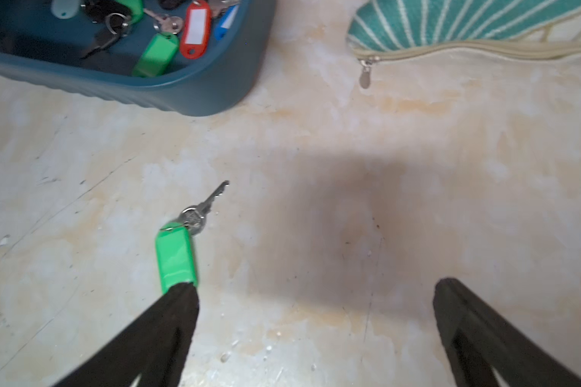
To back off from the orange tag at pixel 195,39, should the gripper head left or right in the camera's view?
Right.

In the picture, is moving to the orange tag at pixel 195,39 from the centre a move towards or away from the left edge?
Towards.

